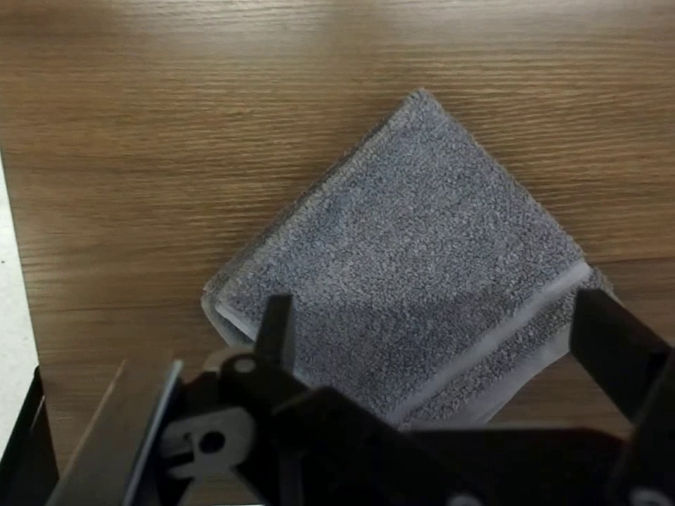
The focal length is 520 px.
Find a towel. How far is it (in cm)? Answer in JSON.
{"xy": [431, 269], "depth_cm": 30.5}
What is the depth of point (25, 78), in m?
0.291
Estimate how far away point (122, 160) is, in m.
0.304
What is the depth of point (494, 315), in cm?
31.4
